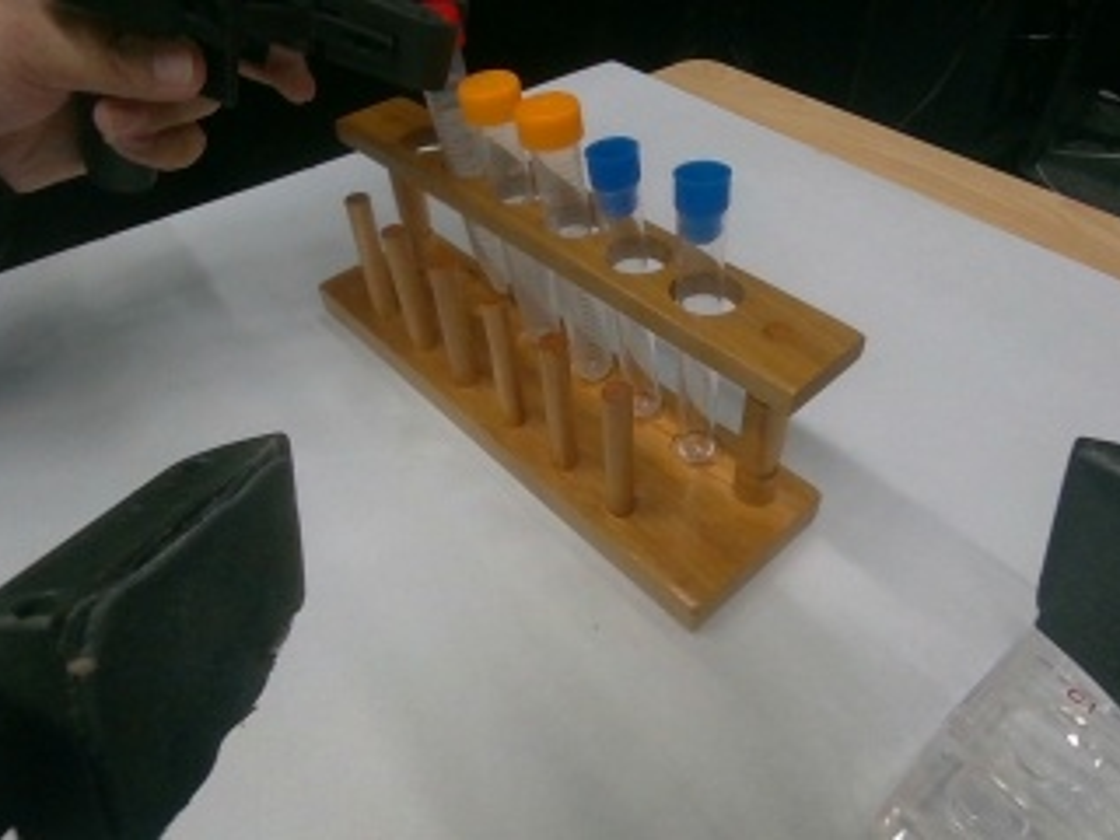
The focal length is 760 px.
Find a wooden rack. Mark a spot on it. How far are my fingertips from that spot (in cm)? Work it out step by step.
Where the fingertips would meet: pixel (650, 463), depth ≈ 11.2 cm
Wooden rack: pixel (687, 523), depth ≈ 25.9 cm
Forward = object depth - fingertip depth = 25.9 - 11.2 = 14.7 cm
Right of the fingertips ≈ 2.4 cm
Down from the fingertips ≈ 2.9 cm
Distance = sqrt(forward^2 + right^2 + down^2) = sqrt(14.7^2 + 2.4^2 + 2.9^2) = 15.2 cm
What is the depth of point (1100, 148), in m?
1.72
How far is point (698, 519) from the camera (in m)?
0.26
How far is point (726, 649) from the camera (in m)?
0.24
